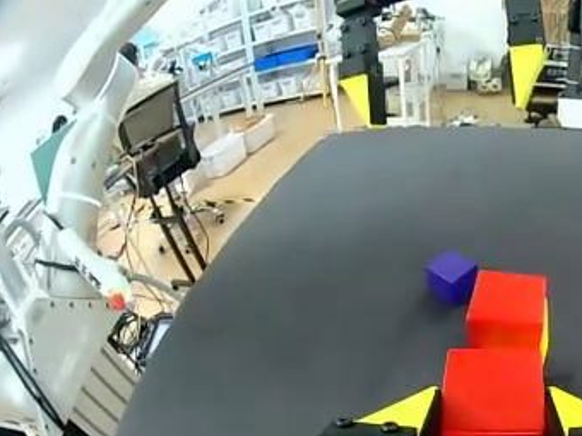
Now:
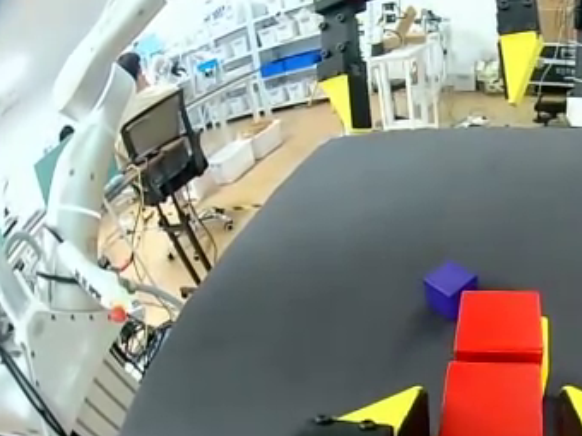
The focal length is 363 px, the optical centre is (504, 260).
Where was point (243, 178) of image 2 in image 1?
[235, 172]
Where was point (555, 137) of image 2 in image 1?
[552, 138]
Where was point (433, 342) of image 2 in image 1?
[436, 326]
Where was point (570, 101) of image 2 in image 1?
[561, 102]
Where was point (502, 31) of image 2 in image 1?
[512, 43]
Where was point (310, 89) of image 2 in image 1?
[303, 85]
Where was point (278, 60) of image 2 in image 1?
[271, 55]
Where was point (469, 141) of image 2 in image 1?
[470, 140]
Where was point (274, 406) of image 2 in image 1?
[283, 387]
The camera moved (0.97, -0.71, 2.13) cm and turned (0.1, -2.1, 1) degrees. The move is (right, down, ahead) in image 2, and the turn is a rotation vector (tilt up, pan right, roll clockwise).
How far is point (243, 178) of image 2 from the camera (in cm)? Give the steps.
Same point in image 1: (235, 172)
Lens distortion: too large to triangulate
Estimated depth ~ 224.4 cm
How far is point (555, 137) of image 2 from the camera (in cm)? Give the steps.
Same point in image 1: (552, 138)
Lens distortion: too large to triangulate
Estimated depth ~ 56.7 cm
